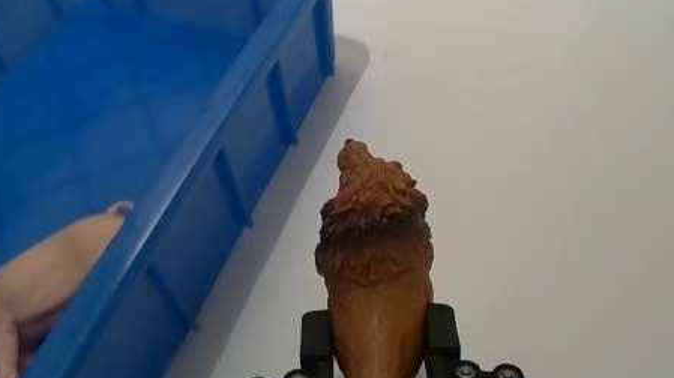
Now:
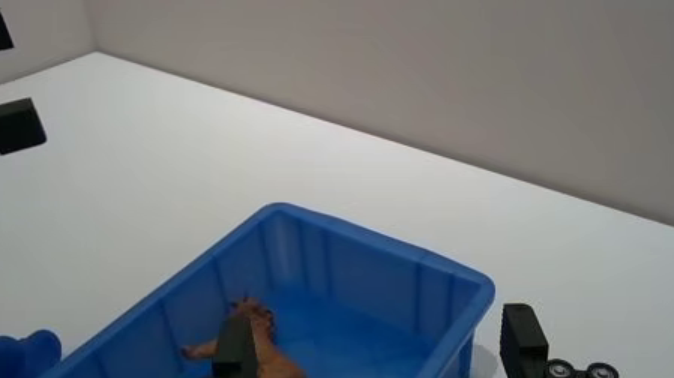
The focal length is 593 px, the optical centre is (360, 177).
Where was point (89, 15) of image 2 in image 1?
out of view
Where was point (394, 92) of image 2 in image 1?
out of view
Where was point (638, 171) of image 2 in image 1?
out of view
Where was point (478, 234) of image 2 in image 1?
out of view
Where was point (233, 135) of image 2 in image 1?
out of view
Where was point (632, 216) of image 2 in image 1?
out of view
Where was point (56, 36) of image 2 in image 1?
out of view
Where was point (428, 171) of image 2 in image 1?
out of view
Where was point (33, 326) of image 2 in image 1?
out of view
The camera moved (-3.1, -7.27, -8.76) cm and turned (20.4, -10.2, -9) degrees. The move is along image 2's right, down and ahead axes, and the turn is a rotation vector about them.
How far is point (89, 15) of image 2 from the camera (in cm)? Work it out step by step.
Match in image 1: out of view, so can't triangulate
Depth ≈ 92.3 cm
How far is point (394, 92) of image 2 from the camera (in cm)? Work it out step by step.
Match in image 1: out of view, so can't triangulate
Depth ≈ 63.2 cm
